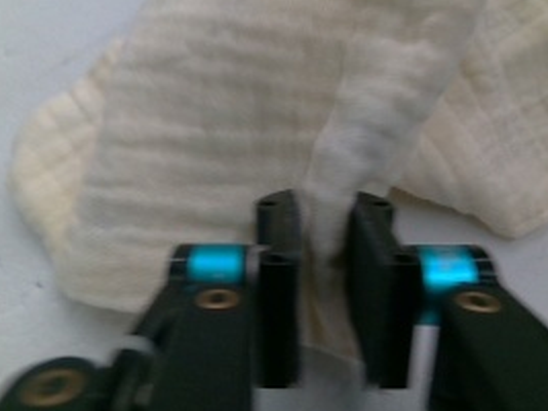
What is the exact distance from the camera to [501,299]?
0.225 ft

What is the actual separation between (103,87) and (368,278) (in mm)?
105

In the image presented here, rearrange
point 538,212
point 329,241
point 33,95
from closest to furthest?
point 329,241
point 538,212
point 33,95

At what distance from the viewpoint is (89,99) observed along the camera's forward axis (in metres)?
0.140

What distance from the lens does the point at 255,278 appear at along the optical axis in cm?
7.8

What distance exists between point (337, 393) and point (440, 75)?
0.265 feet

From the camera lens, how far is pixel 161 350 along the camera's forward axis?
2.51 inches

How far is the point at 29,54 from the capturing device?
0.179 metres

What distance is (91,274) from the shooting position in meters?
0.101

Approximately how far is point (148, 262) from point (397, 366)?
57mm

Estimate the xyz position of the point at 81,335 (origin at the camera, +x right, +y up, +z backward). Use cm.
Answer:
(-4.7, -3.2, -10.9)

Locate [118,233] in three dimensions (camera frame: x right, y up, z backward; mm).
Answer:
(-36, -6, -103)

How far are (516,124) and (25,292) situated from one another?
0.143 meters

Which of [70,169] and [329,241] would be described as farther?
[70,169]

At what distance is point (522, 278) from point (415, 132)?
5.5 centimetres

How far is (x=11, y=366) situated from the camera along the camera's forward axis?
112 millimetres

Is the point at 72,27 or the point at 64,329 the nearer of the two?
the point at 64,329

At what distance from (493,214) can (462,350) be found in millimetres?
66

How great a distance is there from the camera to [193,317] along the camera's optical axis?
0.066 m

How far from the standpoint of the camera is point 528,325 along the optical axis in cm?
6.3

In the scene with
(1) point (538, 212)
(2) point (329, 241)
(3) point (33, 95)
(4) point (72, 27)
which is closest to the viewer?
(2) point (329, 241)

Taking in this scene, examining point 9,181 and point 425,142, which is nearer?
point 425,142

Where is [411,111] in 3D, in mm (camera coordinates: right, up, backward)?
(32, 22, -105)
